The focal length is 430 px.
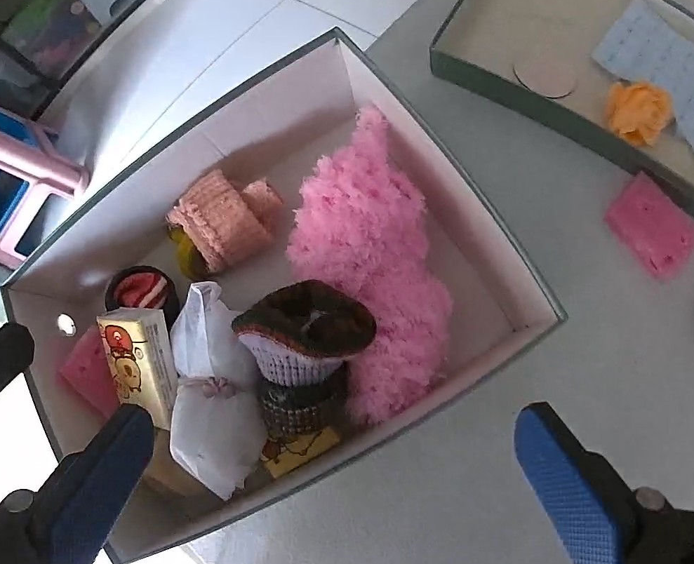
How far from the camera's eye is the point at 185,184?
0.265 meters

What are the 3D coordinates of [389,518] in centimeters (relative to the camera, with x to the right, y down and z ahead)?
(2.9, 15.6, 25.4)

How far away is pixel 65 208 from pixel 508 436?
120.6 cm

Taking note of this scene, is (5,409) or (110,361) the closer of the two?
(110,361)

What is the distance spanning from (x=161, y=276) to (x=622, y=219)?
1.042 ft

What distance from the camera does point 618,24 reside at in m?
0.271

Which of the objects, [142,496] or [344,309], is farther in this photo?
[142,496]

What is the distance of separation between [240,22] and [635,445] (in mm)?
1259

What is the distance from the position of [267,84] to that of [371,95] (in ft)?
0.204

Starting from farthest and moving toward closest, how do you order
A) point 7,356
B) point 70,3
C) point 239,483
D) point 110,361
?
point 70,3 > point 110,361 > point 239,483 > point 7,356

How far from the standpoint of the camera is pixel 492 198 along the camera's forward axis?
0.285m

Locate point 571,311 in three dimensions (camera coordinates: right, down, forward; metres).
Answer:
(0.150, 0.020, 0.261)

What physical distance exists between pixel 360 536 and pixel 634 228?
0.280 m

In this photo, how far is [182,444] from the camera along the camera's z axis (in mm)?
197

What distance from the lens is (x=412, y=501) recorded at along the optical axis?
254 millimetres

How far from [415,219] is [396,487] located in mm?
170

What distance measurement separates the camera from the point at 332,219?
0.757ft

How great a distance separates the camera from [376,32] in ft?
3.092

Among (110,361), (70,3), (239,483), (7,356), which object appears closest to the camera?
(7,356)

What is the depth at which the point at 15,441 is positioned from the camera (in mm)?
936

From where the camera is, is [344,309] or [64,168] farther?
[64,168]

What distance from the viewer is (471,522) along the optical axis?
9.63 inches

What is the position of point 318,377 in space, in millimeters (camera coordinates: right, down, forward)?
(-14, 47, 208)
